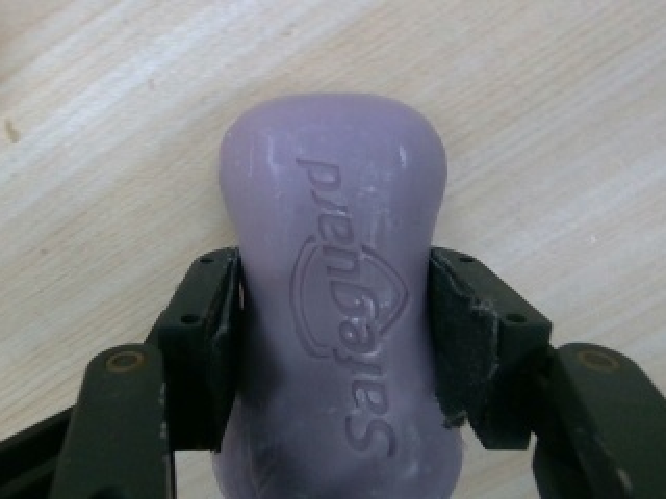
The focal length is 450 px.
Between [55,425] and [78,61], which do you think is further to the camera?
[78,61]

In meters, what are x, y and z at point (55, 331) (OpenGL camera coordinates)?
(-0.081, -0.024, -0.124)

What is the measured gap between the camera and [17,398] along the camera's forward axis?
4.98 inches

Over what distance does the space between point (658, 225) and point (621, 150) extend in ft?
0.09

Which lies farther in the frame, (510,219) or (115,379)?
(510,219)

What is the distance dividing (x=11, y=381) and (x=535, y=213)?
16.3 cm

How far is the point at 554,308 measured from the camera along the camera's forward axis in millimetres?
146

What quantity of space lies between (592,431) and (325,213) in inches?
2.04

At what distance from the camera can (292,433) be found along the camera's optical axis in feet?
0.26

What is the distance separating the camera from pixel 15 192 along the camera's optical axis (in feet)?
0.37

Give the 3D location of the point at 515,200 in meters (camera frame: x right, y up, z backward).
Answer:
(0.052, 0.014, -0.135)

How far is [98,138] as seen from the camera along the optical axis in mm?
114

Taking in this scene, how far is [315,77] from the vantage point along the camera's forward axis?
0.12 metres

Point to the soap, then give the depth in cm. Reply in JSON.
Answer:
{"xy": [338, 302], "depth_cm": 8.5}

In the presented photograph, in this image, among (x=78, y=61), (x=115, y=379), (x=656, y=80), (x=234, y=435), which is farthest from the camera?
(x=656, y=80)

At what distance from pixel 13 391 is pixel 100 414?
100mm

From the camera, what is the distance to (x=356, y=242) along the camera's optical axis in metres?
0.09

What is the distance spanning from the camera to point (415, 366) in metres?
0.09

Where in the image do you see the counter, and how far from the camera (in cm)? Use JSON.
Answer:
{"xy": [11, 208], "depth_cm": 11.5}
